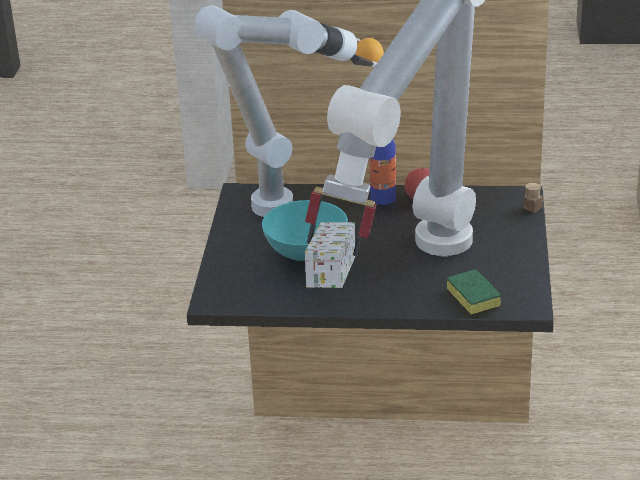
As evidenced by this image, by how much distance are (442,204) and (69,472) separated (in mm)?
1457

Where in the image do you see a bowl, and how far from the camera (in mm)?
[293, 228], 3256 mm

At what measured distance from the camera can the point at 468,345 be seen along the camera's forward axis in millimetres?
3970

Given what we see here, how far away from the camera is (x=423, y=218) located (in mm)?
3178

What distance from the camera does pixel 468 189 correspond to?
3.133 meters

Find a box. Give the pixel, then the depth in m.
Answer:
(330, 255), 2.727 m

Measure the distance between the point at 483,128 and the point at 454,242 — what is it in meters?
0.547

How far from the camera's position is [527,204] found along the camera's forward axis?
130.50 inches

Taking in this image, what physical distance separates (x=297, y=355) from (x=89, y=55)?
2.628 metres

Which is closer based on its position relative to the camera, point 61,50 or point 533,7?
point 533,7

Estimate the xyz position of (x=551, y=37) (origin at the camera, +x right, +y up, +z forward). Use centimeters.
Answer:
(97.6, 85.4, 622.4)

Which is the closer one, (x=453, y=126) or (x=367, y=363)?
(x=453, y=126)

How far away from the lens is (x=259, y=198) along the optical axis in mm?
3344

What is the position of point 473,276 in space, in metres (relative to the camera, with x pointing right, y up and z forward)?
(0.318, -0.076, 3.054)

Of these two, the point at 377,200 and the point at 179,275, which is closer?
the point at 377,200

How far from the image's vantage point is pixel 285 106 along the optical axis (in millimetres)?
3630

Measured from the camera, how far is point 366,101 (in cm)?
270.4

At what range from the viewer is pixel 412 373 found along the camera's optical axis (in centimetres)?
403.7

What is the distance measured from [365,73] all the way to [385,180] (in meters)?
0.354
